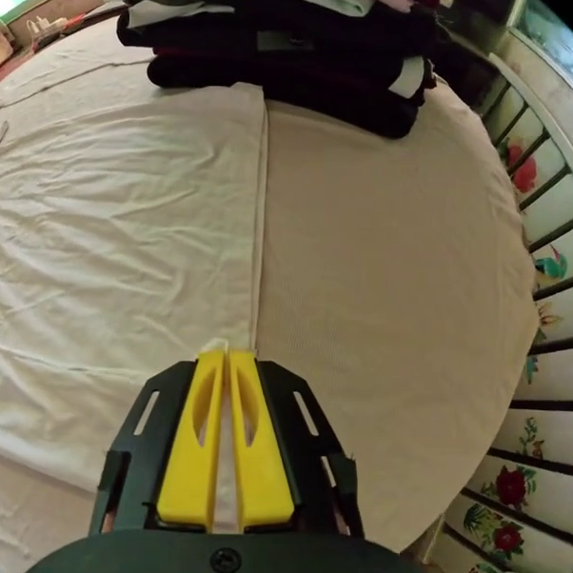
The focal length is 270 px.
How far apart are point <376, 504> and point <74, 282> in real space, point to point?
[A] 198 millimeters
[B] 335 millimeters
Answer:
[B] 335 millimeters
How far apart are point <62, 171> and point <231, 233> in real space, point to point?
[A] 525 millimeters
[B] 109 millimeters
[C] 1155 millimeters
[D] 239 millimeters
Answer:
[D] 239 millimeters
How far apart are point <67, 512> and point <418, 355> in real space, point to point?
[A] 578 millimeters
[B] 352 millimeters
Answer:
[B] 352 millimeters
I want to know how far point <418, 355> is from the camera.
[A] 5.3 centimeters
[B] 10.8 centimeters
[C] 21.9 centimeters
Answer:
[C] 21.9 centimeters
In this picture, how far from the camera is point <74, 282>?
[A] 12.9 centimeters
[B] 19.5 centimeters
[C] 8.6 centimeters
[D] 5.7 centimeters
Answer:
[B] 19.5 centimeters
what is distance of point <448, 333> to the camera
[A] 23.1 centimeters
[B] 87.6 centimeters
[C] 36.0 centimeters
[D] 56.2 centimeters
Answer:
[A] 23.1 centimeters
